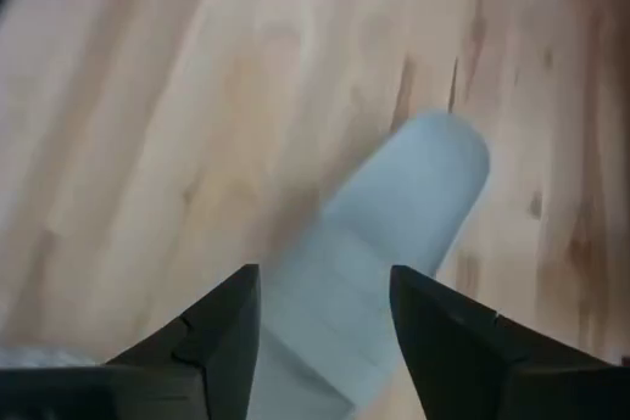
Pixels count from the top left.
What distance along the pointing axis separates the jaws from the slide at pixel (379, 253)? In inches, please. Answer: 5.6 inches
How far laterally do the gripper fingers have to travel to be aligned with the slide at pixel (379, 253)? In inches, please. Answer: right: 1.7 inches
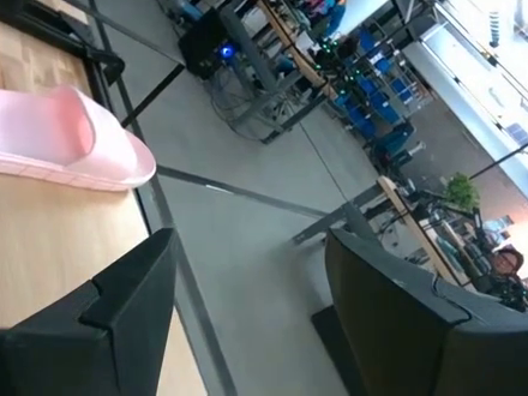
What distance along the pointing axis separates the jaws from the pink slide? In inches, please. Answer: 9.8 inches
How far laterally do the gripper fingers have to travel to be aligned with the pink slide? In inches, please. Answer: left: 7.6 inches
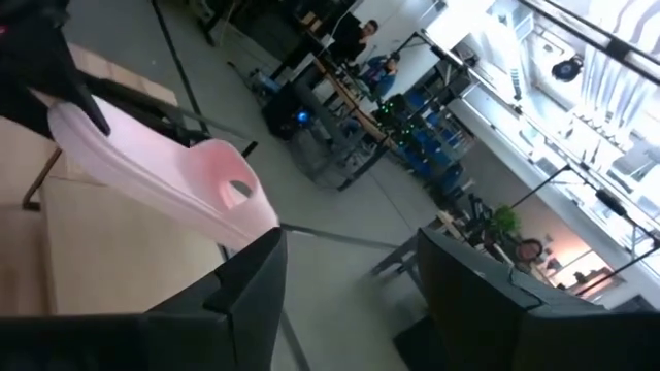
What distance along the pointing axis separates the jaws from the slide at pixel (166, 175)? In inches, please. Answer: 5.1 inches
How far laterally do the gripper fingers have to travel to be aligned with the slide at pixel (166, 175)? In inches, please. Answer: left: 5.0 inches
